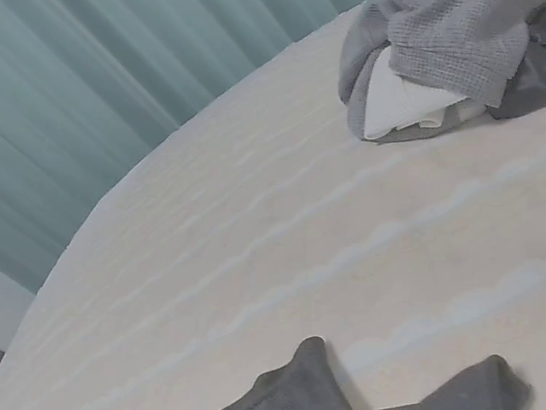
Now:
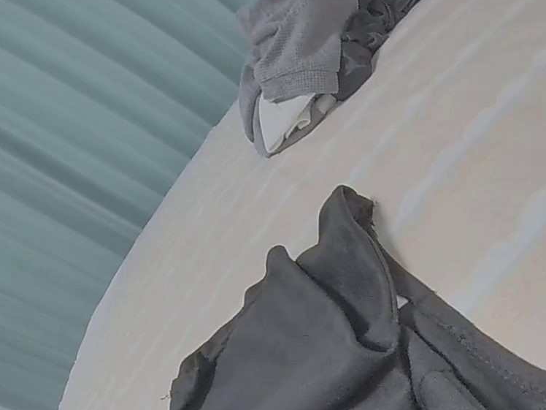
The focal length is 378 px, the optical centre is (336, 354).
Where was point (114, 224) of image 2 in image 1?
[149, 107]
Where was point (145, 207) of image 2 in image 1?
[188, 100]
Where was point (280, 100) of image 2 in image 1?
[413, 81]
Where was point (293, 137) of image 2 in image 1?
[407, 133]
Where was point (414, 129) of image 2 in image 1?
out of view
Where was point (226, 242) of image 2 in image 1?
[272, 240]
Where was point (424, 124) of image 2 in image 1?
out of view
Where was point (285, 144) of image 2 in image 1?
[393, 137]
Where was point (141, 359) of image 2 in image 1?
[128, 327]
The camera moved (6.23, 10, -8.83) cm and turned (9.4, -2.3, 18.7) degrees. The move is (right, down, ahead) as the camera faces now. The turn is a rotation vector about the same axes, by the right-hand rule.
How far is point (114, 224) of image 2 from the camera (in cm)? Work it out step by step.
In image 1: (149, 107)
Lens distortion: too large to triangulate
Depth by eye ≈ 147.1 cm
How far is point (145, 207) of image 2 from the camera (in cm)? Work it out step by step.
In image 1: (188, 100)
Lens distortion: too large to triangulate
Depth by eye ≈ 146.1 cm
